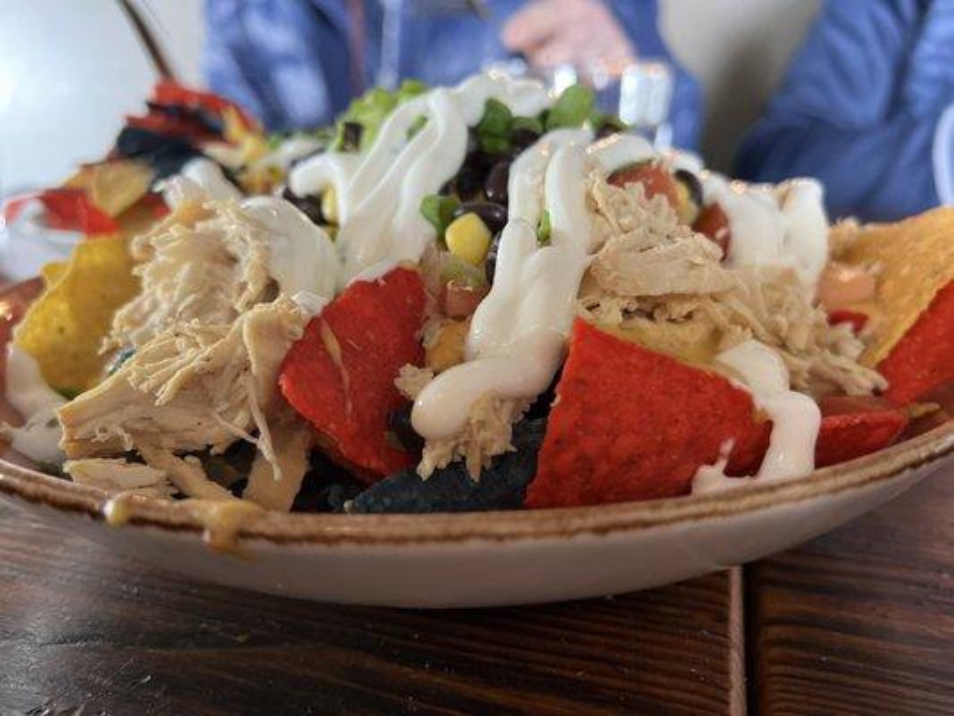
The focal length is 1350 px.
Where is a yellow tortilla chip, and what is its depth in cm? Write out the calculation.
Pixel: (79, 314)
Edges: (47, 382), (113, 237)
Span in pixels = √((113 − 47)² + (382 − 237)²) = 159 px
Real span ≈ 4.6 cm
Depth = focal length × real span ÷ span in pixels = 1350 × 4.6 ÷ 159 = 39.1 cm
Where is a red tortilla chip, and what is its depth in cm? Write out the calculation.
Pixel: (638, 425)
Edges: (545, 437), (754, 412)
Span in pixels = √((754 − 545)² + (437 − 412)²) = 210 px
Real span ≈ 4.7 cm
Depth = focal length × real span ÷ span in pixels = 1350 × 4.7 ÷ 210 = 30.2 cm
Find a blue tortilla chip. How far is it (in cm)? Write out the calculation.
Pixel: (459, 484)
Edges: (344, 511), (536, 462)
Span in pixels = √((536 − 344)² + (511 − 462)²) = 198 px
Real span ≈ 4.5 cm
Depth = focal length × real span ÷ span in pixels = 1350 × 4.5 ÷ 198 = 30.7 cm
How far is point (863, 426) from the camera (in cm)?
32.7
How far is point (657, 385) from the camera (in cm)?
30.2
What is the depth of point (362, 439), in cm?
31.5
